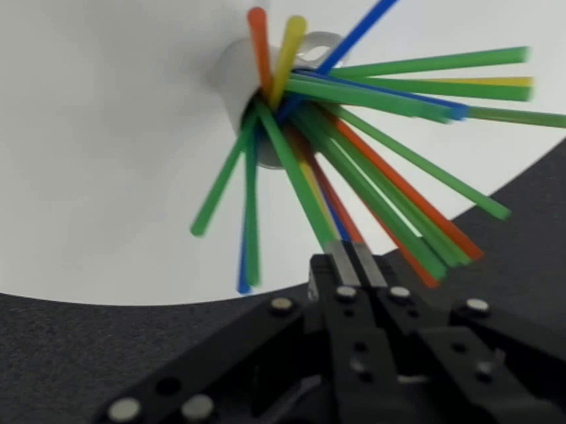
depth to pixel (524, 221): 1.98 m
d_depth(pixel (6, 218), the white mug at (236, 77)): 0.06 m
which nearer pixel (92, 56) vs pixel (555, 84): Pixel (92, 56)
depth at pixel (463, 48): 0.52 m
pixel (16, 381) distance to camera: 1.64 m
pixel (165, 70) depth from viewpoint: 0.40 m
